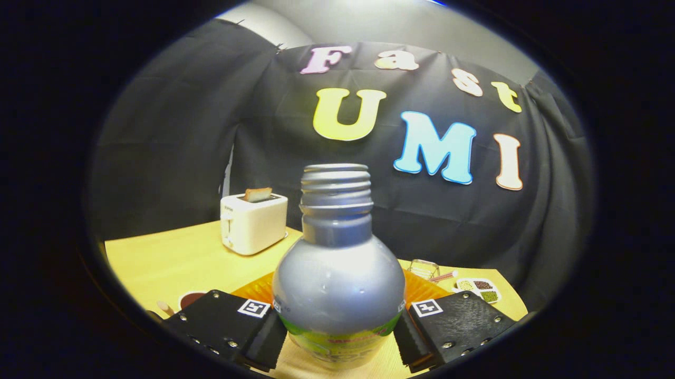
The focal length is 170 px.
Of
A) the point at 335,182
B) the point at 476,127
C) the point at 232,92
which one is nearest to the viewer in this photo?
the point at 335,182

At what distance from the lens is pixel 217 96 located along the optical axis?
621 mm

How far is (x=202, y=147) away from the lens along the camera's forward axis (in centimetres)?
67.4

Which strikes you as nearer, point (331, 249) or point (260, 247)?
point (331, 249)

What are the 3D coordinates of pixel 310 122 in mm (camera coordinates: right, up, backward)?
(-143, 390, -723)

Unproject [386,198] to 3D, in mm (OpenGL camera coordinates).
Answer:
(172, -7, -649)

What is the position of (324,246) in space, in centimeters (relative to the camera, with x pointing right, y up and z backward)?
(-0.8, -2.5, -7.3)

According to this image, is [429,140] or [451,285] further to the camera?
[429,140]

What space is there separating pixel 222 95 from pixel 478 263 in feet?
5.47

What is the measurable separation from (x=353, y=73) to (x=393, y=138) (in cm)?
48.7

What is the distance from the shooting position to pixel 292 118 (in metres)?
0.75

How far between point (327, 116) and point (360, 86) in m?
0.25

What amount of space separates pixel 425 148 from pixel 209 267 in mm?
826

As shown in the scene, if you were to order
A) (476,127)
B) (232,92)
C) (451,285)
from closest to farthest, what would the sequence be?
(451,285)
(476,127)
(232,92)

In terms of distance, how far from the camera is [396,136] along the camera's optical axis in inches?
24.82

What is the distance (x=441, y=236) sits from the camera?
59.1 centimetres

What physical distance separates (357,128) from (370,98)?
0.20 metres

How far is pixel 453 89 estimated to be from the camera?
1.787ft

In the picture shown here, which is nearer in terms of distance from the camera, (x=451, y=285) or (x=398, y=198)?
(x=451, y=285)

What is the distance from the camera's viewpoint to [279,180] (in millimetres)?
769

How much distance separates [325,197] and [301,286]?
0.04m

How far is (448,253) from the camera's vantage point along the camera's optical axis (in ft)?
1.91

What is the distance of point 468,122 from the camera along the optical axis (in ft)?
1.77
